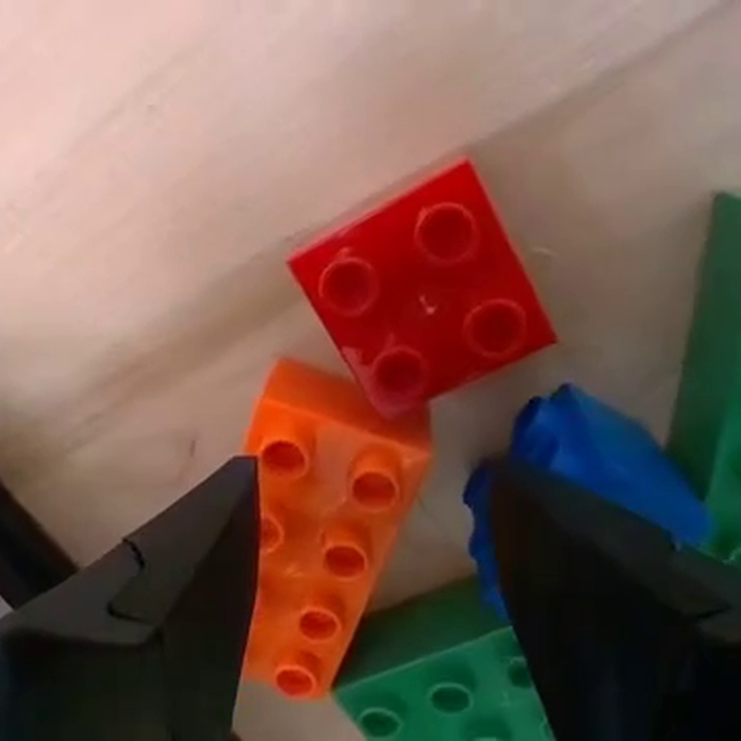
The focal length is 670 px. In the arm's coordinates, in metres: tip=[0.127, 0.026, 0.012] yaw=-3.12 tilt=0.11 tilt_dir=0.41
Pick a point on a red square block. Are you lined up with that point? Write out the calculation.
Red square block: at (422, 278)
Spot straight below the gripper: (366, 471)
Offset right in the image: about 0.008 m
Offset up in the image: about 0.034 m
Image right, in the arm's axes = (cos(yaw), sin(yaw)) = (cos(-3.12), sin(-3.12)) = (-1.000, -0.022)
Image up, in the arm's axes = (-sin(yaw), cos(yaw)) = (0.022, -1.000)
Move = offset right * image right + offset up * image up = 0.008 * (-1.000, -0.022) + 0.034 * (0.022, -1.000) = (-0.007, -0.034) m
Goal = tip + move = (0.127, 0.026) + (-0.007, -0.034) = (0.120, -0.008) m
Distance to move = sqrt((-0.007)^2 + (-0.034)^2) = 0.035 m
Lined up (within 0.02 m)? 0.035 >= 0.02, so no
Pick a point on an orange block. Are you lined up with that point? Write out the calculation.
Orange block: at (280, 495)
Spot straight below the gripper: (366, 471)
Offset right in the image: about -0.015 m
Offset up in the image: about -0.007 m
Image right, in the arm's axes = (cos(yaw), sin(yaw)) = (cos(-3.12), sin(-3.12)) = (-1.000, -0.022)
Image up, in the arm's axes = (-sin(yaw), cos(yaw)) = (0.022, -1.000)
Move = offset right * image right + offset up * image up = -0.015 * (-1.000, -0.022) + (-0.007) * (0.022, -1.000) = (0.015, 0.007) m
Goal = tip + move = (0.127, 0.026) + (0.015, 0.007) = (0.142, 0.033) m
Distance to move = sqrt(0.015^2 + 0.007^2) = 0.017 m
Lined up (within 0.02 m)? 0.017 < 0.02, so yes
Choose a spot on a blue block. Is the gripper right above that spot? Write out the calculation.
Blue block: at (587, 457)
Spot straight below the gripper: (366, 471)
Offset right in the image: about 0.034 m
Offset up in the image: about 0.007 m
Image right, in the arm's axes = (cos(yaw), sin(yaw)) = (cos(-3.12), sin(-3.12)) = (-1.000, -0.022)
Image up, in the arm's axes = (-sin(yaw), cos(yaw)) = (0.022, -1.000)
Move = offset right * image right + offset up * image up = 0.034 * (-1.000, -0.022) + 0.007 * (0.022, -1.000) = (-0.034, -0.008) m
Goal = tip + move = (0.127, 0.026) + (-0.034, -0.008) = (0.093, 0.018) m
Distance to move = sqrt((-0.034)^2 + (-0.008)^2) = 0.035 m
Lined up (within 0.02 m)? 0.035 >= 0.02, so no
